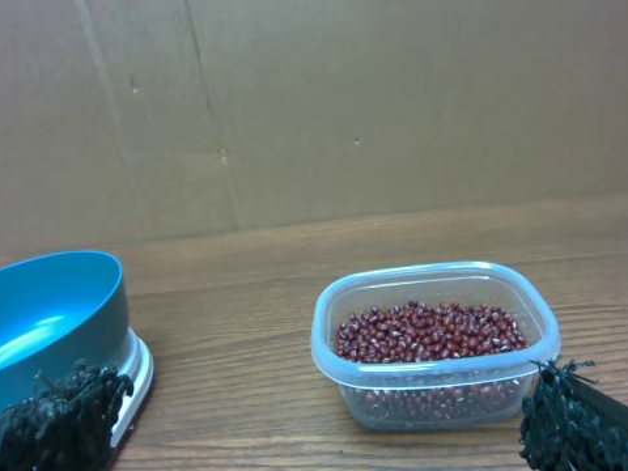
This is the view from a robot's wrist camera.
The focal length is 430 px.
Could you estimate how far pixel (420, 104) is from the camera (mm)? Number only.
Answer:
558
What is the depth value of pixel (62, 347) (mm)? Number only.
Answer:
277
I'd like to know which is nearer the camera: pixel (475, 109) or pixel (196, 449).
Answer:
pixel (196, 449)
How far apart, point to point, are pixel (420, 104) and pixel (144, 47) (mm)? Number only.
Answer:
366
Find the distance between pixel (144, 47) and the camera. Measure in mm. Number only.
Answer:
549
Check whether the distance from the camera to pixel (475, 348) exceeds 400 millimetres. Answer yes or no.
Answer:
no
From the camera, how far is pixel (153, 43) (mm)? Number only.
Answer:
546
